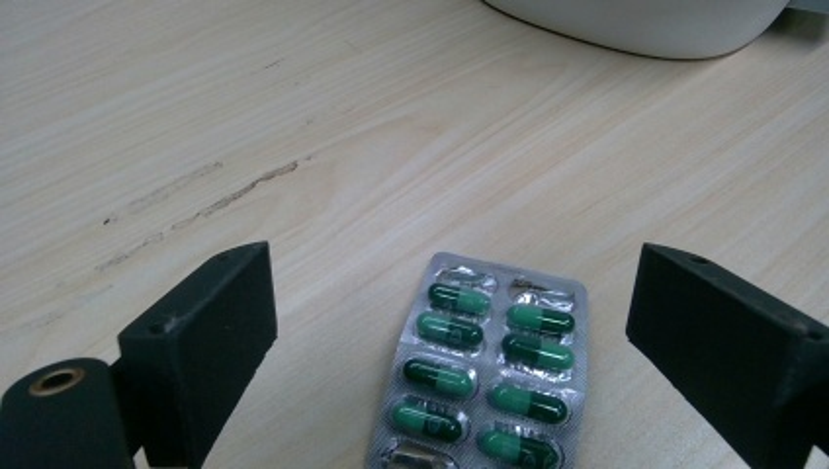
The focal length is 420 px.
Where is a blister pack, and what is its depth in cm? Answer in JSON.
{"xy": [483, 364], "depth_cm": 13.4}
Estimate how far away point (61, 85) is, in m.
0.250
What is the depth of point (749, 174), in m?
0.177
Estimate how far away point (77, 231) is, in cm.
18.7
